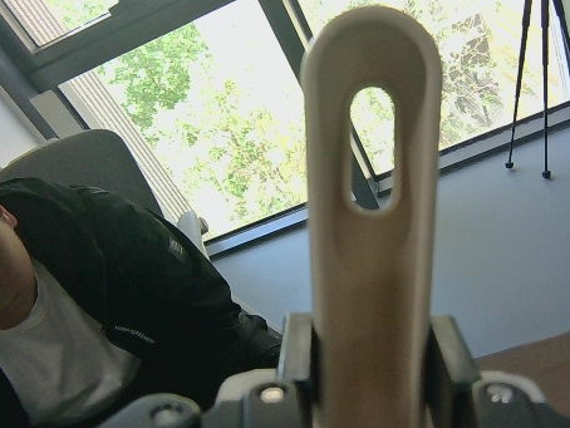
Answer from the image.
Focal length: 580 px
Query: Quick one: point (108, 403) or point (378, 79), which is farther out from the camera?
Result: Point (108, 403).
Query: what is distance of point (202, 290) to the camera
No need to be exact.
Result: About 0.87 m.
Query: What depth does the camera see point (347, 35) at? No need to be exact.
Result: About 0.12 m.
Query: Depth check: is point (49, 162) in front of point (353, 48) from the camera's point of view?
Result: No.
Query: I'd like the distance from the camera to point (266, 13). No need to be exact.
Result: About 2.19 m.
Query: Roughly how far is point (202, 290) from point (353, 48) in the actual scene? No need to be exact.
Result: About 0.77 m.
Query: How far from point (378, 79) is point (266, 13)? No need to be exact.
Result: About 2.19 m.
